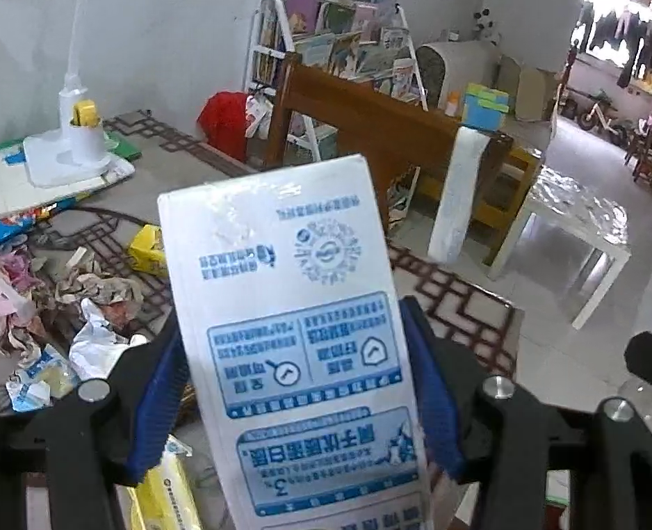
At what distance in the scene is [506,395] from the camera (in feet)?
0.262

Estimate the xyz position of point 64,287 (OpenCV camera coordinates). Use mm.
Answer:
(-276, 34, 397)

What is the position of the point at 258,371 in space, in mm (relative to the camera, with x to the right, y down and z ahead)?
(-15, 25, 96)

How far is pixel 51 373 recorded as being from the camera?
0.331 metres

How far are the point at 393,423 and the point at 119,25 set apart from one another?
0.934 metres

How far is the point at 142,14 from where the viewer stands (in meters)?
0.748

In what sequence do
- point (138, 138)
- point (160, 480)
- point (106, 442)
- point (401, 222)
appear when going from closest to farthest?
point (106, 442) → point (160, 480) → point (138, 138) → point (401, 222)

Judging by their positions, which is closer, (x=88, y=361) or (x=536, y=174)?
(x=88, y=361)

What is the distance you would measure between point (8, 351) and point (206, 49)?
0.892 meters

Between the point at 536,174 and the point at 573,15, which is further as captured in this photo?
the point at 573,15

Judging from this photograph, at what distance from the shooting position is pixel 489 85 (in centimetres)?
273.2

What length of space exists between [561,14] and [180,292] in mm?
3786

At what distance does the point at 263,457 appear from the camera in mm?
95

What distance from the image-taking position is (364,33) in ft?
4.473

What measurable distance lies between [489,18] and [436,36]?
1017mm

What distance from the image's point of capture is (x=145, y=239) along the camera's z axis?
1.653 feet

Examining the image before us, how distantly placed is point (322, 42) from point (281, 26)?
17.8cm

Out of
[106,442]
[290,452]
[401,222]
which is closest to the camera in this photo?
[106,442]

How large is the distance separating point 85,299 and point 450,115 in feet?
5.699

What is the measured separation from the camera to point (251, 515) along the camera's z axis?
0.094 meters

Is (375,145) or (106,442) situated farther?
(375,145)

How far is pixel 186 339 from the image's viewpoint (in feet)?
0.309

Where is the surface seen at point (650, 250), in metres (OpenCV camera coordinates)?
(2.413, 0.003, 2.510)
